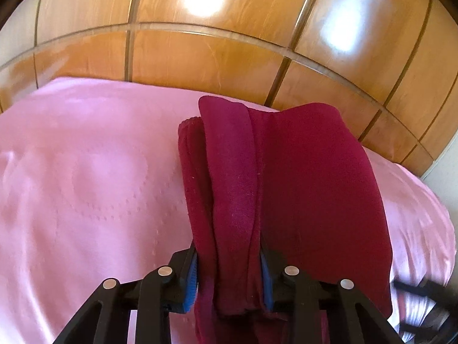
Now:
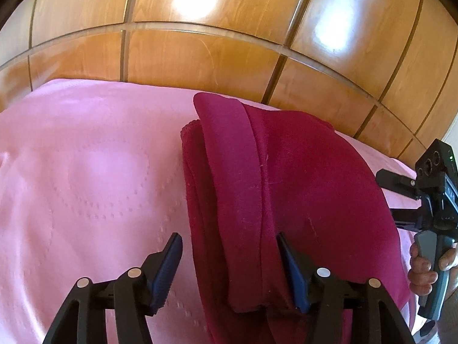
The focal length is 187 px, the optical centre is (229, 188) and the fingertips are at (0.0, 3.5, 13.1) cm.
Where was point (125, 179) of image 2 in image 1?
[126, 182]
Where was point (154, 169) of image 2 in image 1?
[152, 173]
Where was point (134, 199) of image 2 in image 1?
[133, 203]
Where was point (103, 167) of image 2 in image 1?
[105, 171]
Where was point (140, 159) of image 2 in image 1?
[140, 163]
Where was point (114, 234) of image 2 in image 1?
[114, 235]
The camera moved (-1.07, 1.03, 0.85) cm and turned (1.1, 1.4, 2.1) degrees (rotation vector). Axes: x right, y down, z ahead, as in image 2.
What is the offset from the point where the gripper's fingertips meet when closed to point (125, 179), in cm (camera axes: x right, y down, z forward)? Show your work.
Match in image 1: (126, 182)
Lens distortion: too large to triangulate
Depth ≈ 16.2 cm
Right of the camera ≈ -10.1 cm
Down from the camera ≈ -0.9 cm
Offset = (right, down, depth) − fingertips = (-10.1, -0.9, 16.2) − (0.0, 3.5, 13.1) = (-10.1, -4.4, 3.1) cm
Between the fingers? no
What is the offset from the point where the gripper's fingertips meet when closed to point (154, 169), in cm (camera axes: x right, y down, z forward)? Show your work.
Match in image 1: (152, 173)
Lens distortion: too large to triangulate
Depth ≈ 18.1 cm
Right of the camera ≈ -7.8 cm
Down from the camera ≈ -2.0 cm
Offset = (right, down, depth) − fingertips = (-7.8, -2.0, 18.1) − (0.0, 3.5, 13.1) = (-7.8, -5.5, 5.0) cm
Between the fingers? no
